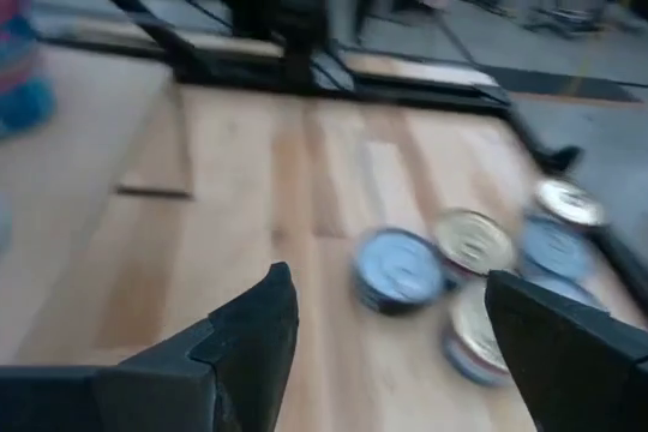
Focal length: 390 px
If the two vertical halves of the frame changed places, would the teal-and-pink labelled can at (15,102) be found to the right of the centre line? yes
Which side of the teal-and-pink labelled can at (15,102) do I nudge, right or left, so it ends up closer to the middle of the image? left
